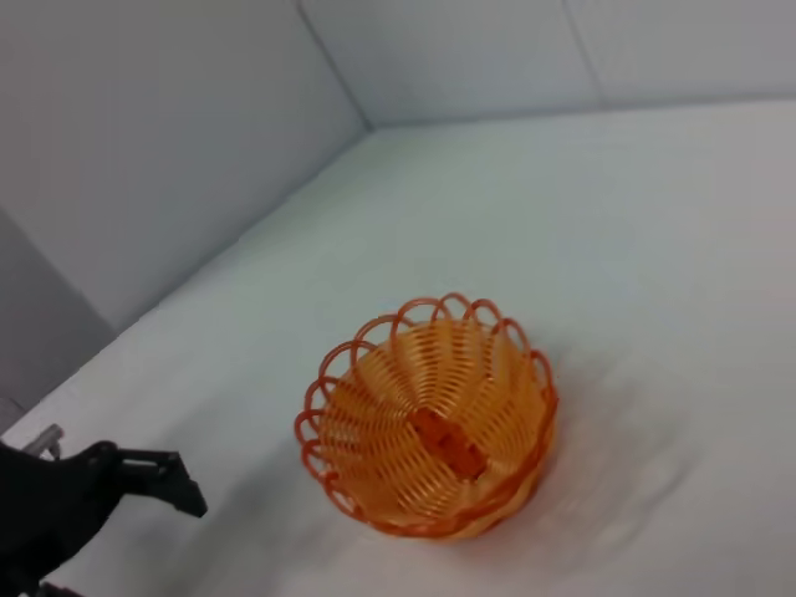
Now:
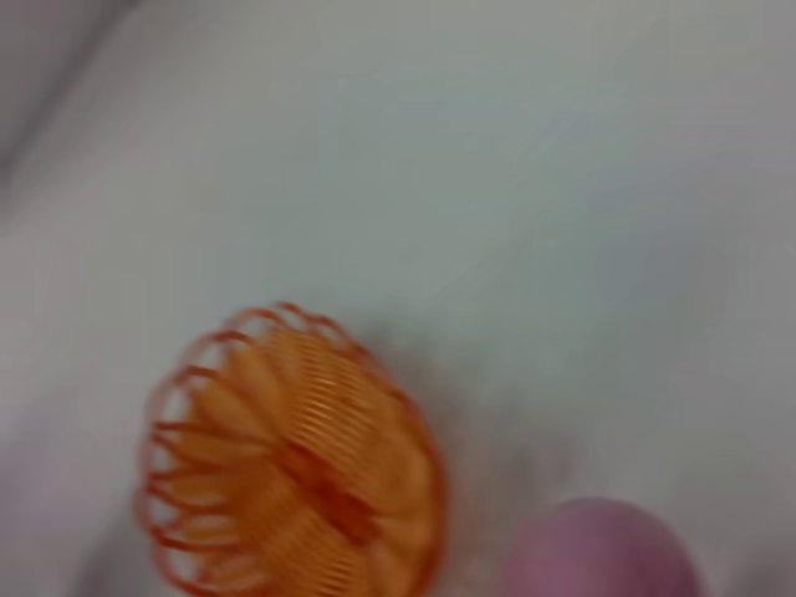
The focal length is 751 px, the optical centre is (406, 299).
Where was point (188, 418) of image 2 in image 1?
[346, 378]
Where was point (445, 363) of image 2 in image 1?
[574, 364]
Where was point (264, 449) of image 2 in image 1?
[403, 414]
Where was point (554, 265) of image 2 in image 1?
[686, 294]
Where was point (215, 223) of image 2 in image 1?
[394, 268]
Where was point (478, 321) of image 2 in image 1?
[609, 334]
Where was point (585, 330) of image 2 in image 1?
[706, 339]
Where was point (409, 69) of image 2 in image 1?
[582, 162]
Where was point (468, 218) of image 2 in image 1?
[614, 261]
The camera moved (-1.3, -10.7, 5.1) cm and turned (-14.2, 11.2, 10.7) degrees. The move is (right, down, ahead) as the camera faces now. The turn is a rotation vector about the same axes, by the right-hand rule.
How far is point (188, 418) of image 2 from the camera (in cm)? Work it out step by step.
Match in image 1: (346, 378)
Lens distortion: small
With the camera's turn undone = (346, 378) rotated by (14.2, -11.2, -10.7) degrees = (192, 215)
Disparity in y = 215 - 418 = -203 px
Pixels from centre = 215 - 299 = -84 px
Depth = (focal length * move down - pixels from centre * move ahead) / disparity = (751 * (-10.7) - (-84) * 5.1) / (-203) = (-8035.7 - (-428.4)) / (-203) = -7607.3 / (-203) = 37.5 cm
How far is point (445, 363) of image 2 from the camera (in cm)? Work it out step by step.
Match in image 1: (574, 364)
Lens distortion: small
With the camera's turn undone = (574, 364) rotated by (14.2, -11.2, -10.7) degrees = (417, 159)
Disparity in y = 159 - 363 = -204 px
Pixels from centre = 159 - 299 = -140 px
Depth = (focal length * move down - pixels from centre * move ahead) / disparity = (751 * (-10.7) - (-140) * 5.1) / (-204) = (-8035.7 - (-714)) / (-204) = -7321.7 / (-204) = 35.9 cm
